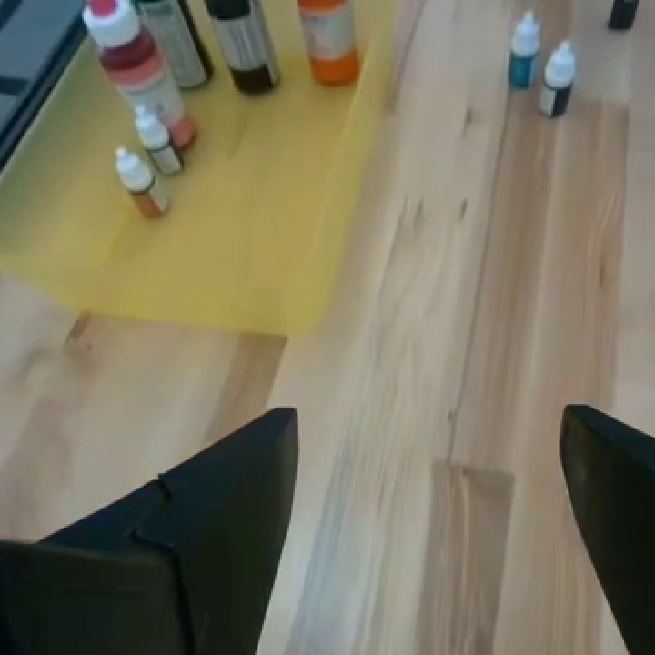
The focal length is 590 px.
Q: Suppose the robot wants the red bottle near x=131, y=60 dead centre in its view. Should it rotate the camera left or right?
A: left
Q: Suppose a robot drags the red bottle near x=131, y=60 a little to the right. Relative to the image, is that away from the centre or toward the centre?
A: toward the centre
